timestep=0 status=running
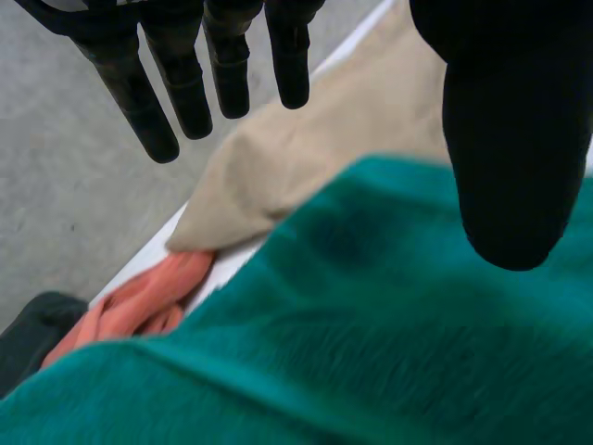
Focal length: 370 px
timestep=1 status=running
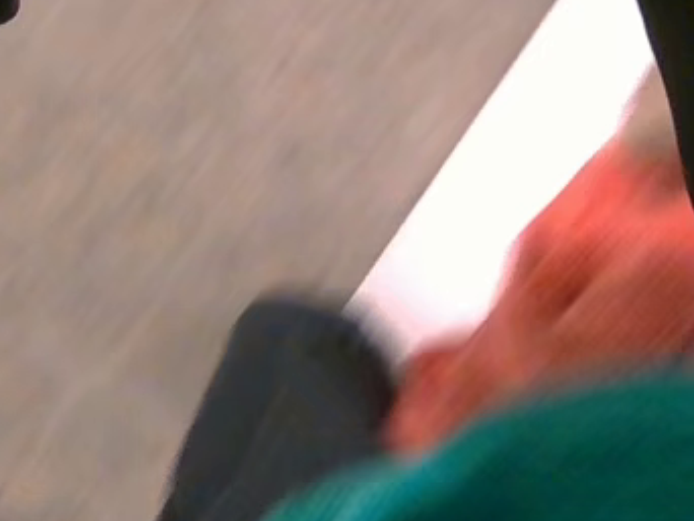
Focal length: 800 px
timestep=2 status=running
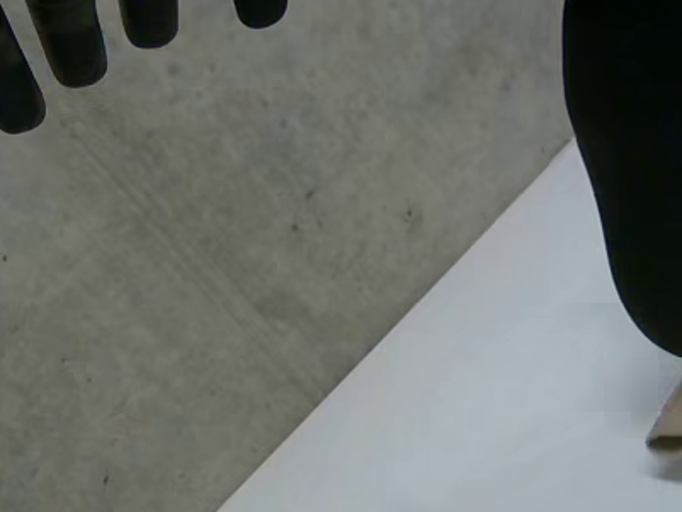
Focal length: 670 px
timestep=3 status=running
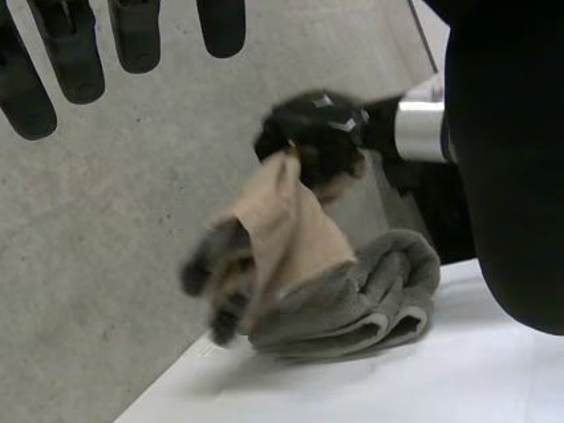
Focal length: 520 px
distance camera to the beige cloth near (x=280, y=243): 0.528 meters.
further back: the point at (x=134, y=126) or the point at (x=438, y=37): The point at (x=438, y=37).
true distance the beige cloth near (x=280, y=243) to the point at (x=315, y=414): 0.174 meters.
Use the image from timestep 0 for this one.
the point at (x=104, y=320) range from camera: 0.280 meters.
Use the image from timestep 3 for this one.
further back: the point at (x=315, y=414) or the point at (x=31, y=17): The point at (x=31, y=17).
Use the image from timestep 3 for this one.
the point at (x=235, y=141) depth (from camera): 1.144 meters.
